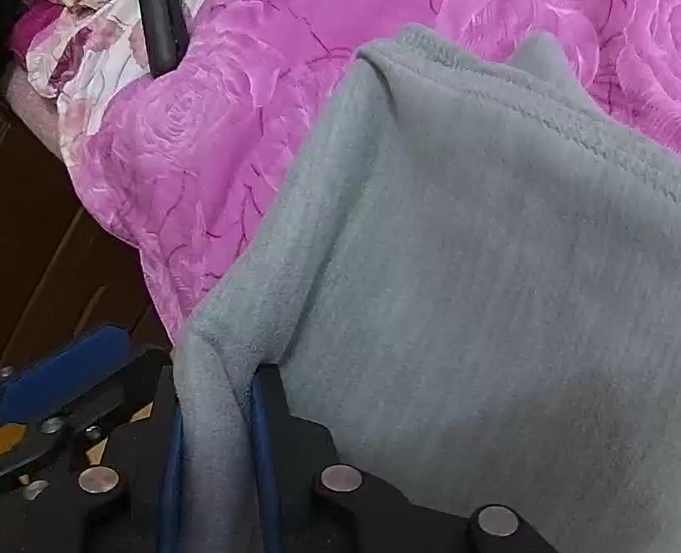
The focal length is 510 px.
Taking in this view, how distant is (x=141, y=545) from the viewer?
6.5 centimetres

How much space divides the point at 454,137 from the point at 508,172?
1.8 cm

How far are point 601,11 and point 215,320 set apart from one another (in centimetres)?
17.9

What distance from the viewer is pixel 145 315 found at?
798 millimetres

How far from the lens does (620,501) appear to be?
93 mm

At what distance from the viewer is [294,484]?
83 millimetres

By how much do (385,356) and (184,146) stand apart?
159 mm

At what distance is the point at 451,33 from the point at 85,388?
191mm

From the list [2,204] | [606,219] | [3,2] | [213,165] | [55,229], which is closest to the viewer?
[606,219]

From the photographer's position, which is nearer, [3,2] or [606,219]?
[606,219]

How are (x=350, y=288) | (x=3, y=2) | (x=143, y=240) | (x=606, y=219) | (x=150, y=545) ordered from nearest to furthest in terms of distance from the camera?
(x=150, y=545), (x=606, y=219), (x=350, y=288), (x=143, y=240), (x=3, y=2)

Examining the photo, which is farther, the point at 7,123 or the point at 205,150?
the point at 7,123

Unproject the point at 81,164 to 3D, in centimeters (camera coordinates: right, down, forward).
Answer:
(-17.2, -7.6, 30.7)

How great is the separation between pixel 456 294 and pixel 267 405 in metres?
0.052

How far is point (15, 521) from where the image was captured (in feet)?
0.214

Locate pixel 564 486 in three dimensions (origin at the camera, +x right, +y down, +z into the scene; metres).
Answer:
(0.052, 0.046, 0.100)

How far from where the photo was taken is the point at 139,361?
0.156m

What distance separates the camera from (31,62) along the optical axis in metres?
0.422

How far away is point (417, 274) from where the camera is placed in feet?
0.423

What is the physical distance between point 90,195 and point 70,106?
82 mm

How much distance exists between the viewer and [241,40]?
250 millimetres

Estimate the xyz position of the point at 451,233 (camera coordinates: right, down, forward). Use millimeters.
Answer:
(28, -11, 128)

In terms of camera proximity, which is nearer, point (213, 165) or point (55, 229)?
point (213, 165)
